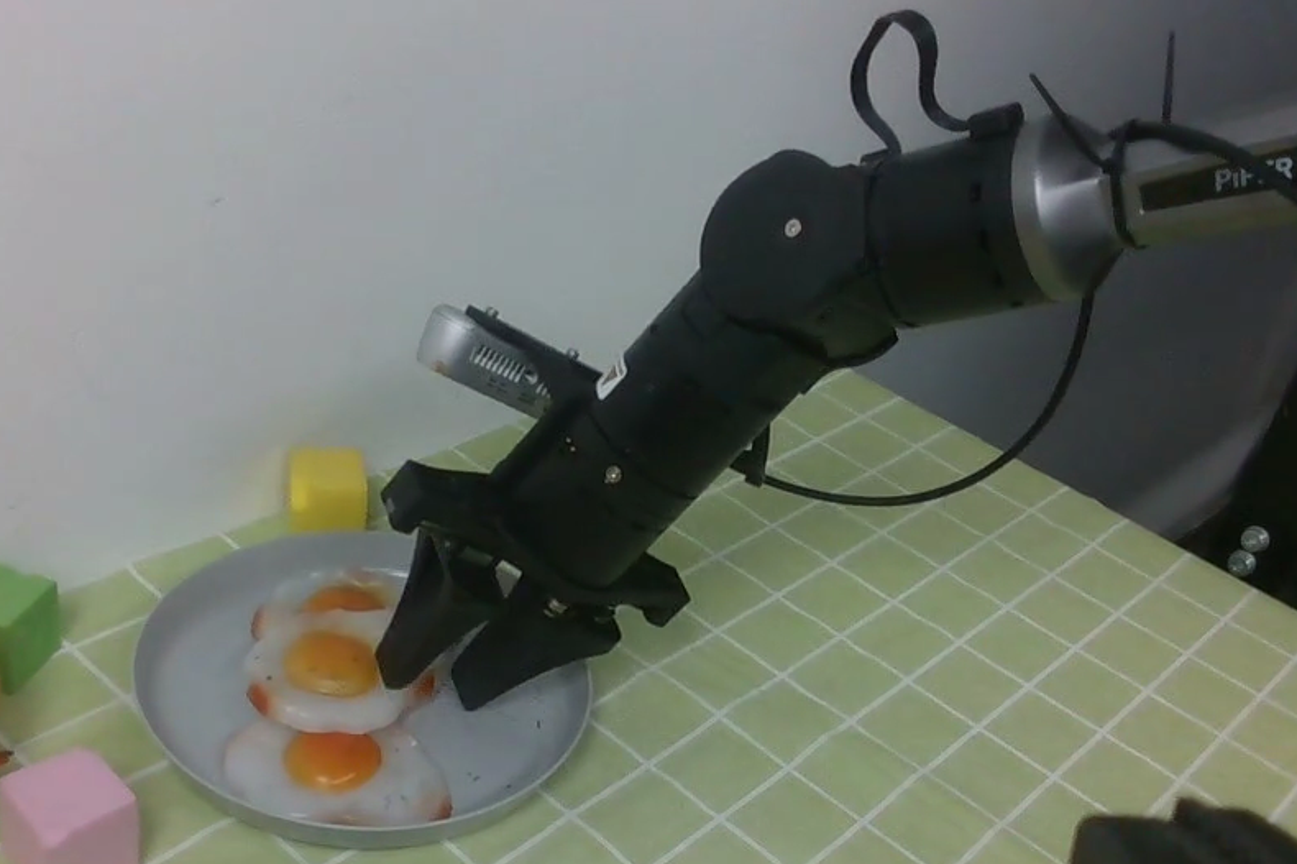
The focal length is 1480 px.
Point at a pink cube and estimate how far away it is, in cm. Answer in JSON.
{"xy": [68, 804], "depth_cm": 50.4}
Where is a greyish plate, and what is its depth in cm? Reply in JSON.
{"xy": [498, 746], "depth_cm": 61.0}
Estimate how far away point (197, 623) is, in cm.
63.7
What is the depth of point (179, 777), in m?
0.568
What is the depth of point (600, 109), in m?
0.752
